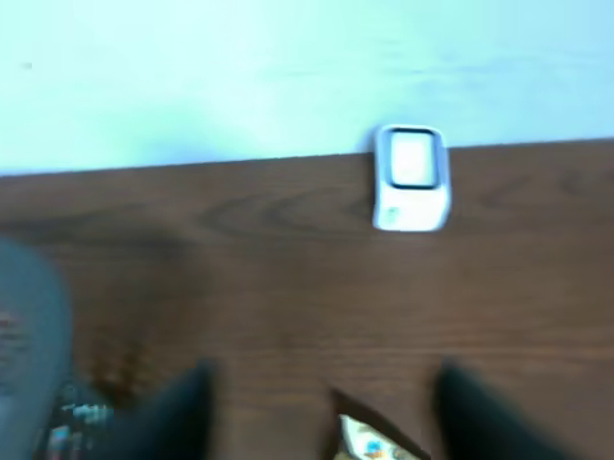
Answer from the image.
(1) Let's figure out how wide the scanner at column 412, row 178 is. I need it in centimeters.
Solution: 9.3
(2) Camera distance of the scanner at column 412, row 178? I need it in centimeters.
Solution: 51.9
